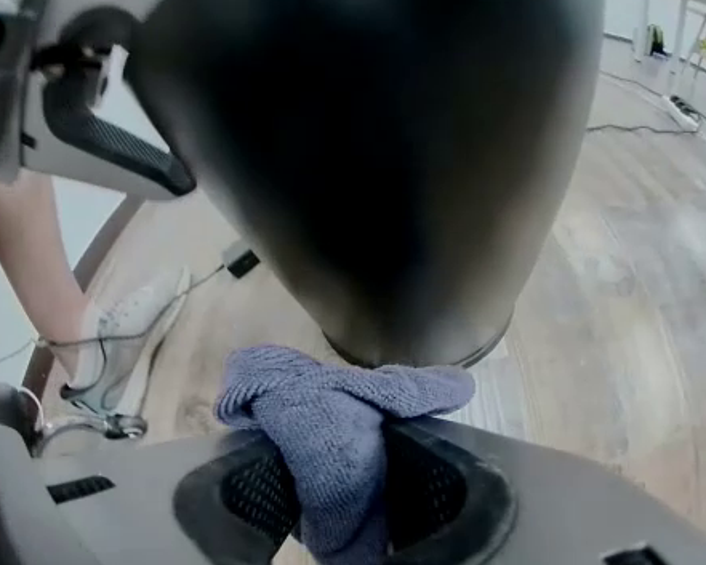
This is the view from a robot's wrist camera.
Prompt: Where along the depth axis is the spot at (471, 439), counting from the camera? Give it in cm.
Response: 7

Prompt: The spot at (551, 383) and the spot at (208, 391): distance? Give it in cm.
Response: 38

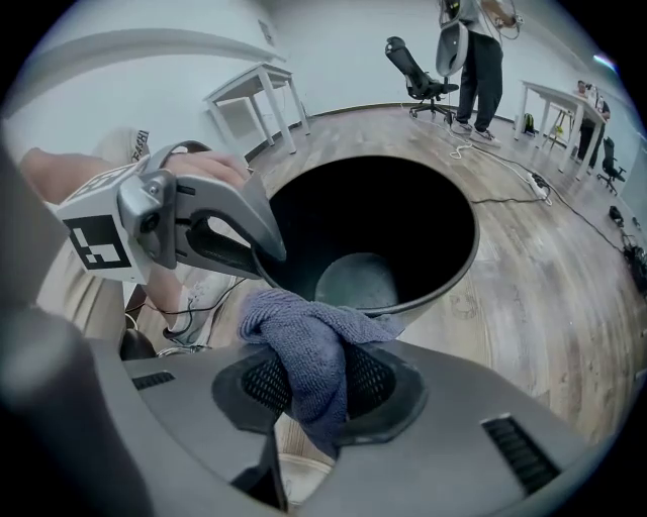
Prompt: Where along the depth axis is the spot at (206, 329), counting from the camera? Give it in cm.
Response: 35

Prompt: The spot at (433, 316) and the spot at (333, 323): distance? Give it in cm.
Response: 30

